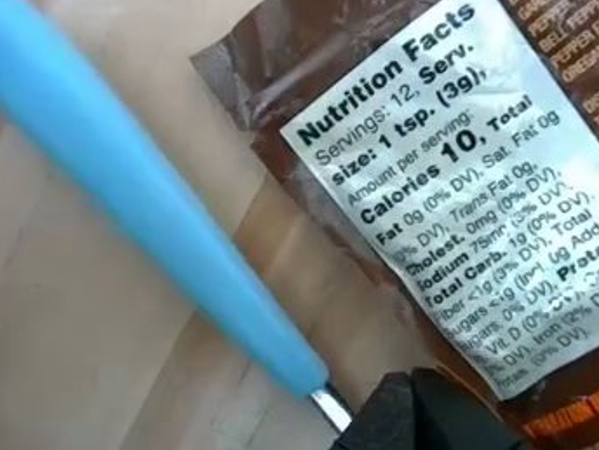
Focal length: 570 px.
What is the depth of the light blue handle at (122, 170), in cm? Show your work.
Actual size: about 1.2 cm
Edges: (96, 198), (152, 140)
Size in the image = sqrt((152 - 96)^2 + (198 - 140)^2) = 81 px
Distance from the camera = focal length * actual size / size in the image = 570 * 1.2 / 81 = 8.4 cm
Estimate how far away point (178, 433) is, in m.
0.111
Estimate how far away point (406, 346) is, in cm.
10.4
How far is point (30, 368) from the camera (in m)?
0.107
